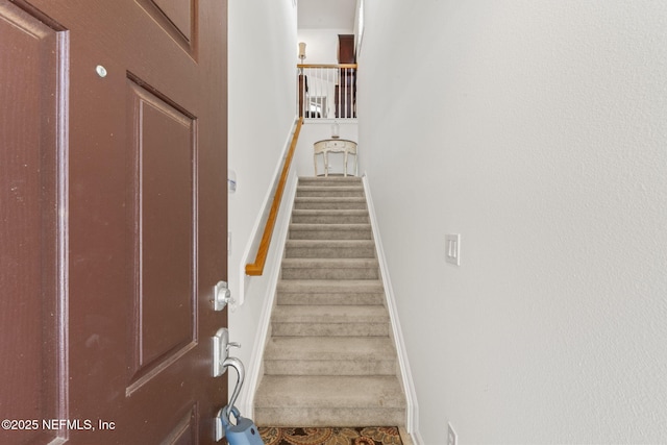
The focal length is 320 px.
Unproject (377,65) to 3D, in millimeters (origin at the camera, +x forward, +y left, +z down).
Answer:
(2998, -418, -1484)

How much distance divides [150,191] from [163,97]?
0.18 metres

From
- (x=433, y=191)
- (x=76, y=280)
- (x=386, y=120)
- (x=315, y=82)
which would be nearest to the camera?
(x=76, y=280)

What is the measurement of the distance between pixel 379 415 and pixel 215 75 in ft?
6.12

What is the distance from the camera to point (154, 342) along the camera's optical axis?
1.81 feet

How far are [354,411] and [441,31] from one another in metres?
1.97

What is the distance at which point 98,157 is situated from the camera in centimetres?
43

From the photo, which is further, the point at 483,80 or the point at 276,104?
the point at 276,104

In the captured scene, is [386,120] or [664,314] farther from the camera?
[386,120]

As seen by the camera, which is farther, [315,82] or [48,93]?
[315,82]

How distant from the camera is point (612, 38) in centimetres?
57

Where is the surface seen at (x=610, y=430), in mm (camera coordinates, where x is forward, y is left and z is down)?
(587, -511, 385)

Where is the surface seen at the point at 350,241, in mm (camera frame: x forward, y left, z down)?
(3115, -169, 184)

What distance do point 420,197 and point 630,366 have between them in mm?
1141

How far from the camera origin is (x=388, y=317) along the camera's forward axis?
231 centimetres

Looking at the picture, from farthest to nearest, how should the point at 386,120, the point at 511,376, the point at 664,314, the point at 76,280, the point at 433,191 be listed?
the point at 386,120 → the point at 433,191 → the point at 511,376 → the point at 664,314 → the point at 76,280

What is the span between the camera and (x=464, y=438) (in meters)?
1.13

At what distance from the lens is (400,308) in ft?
6.79

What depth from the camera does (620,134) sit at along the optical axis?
0.56 m

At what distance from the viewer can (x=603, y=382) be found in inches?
23.5

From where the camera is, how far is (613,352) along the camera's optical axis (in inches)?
22.7

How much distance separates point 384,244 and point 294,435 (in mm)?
1514

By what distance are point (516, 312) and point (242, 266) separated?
128 centimetres
